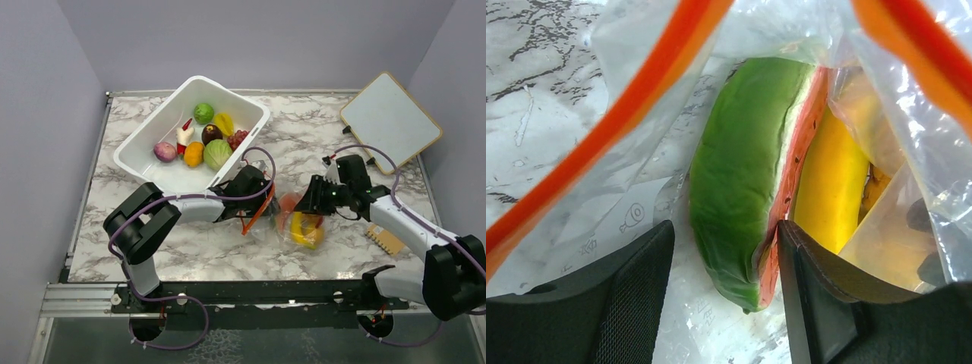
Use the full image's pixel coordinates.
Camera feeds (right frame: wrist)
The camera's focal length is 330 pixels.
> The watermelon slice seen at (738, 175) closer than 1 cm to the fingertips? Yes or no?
no
